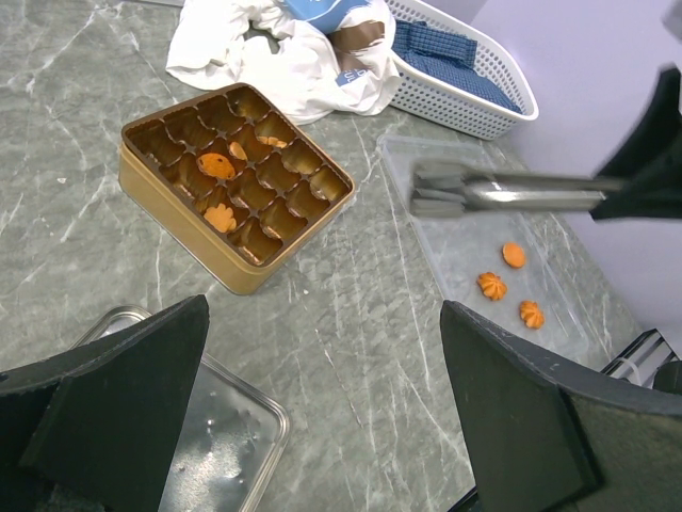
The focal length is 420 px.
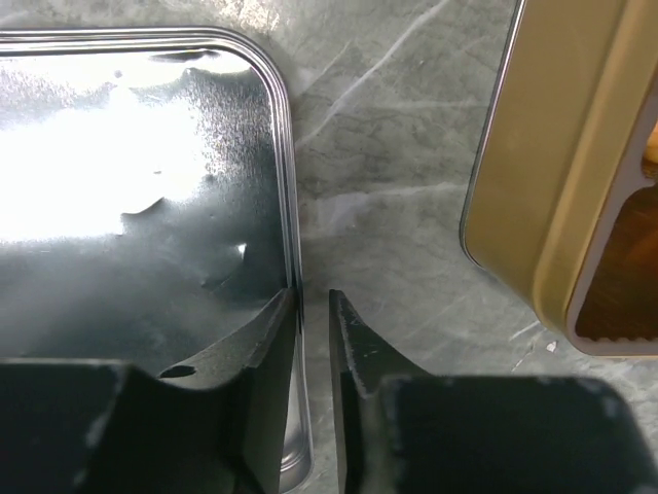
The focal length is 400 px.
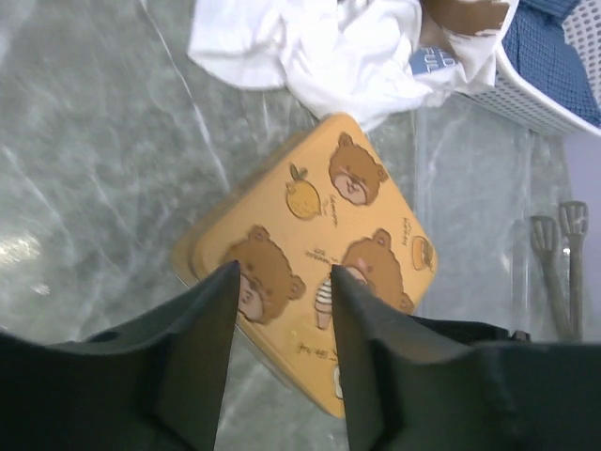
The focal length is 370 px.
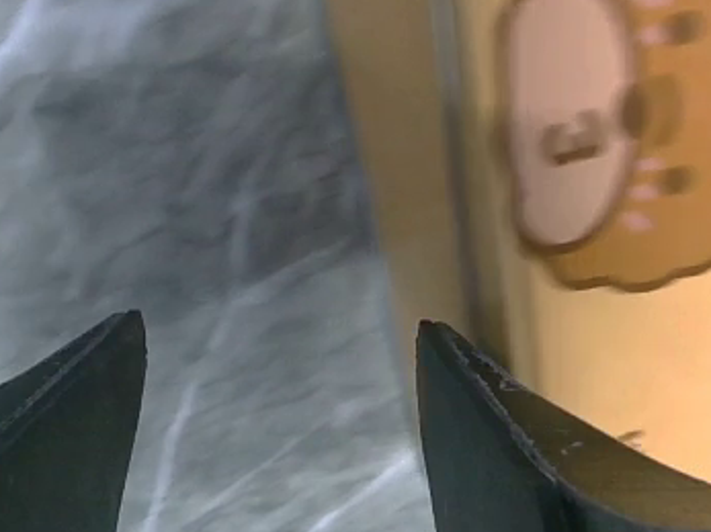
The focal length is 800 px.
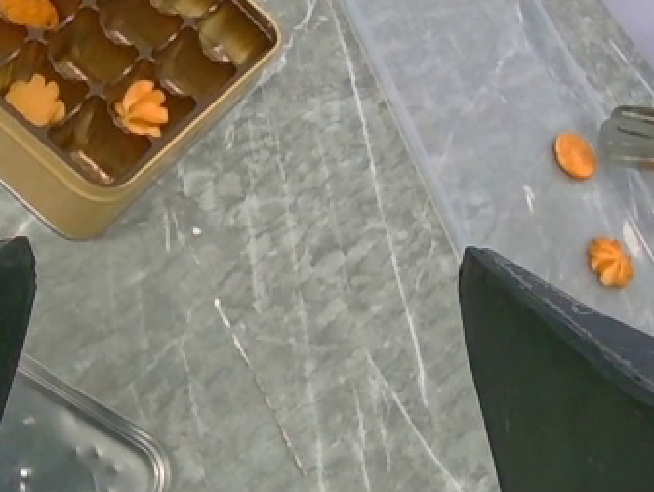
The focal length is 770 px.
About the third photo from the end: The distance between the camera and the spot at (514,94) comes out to 0.444m.
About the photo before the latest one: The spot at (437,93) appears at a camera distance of 0.123m.
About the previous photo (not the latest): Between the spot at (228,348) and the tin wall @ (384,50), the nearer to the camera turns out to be the tin wall @ (384,50).
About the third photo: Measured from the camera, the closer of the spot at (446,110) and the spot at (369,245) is the spot at (369,245).
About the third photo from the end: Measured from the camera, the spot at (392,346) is 0.068m away.
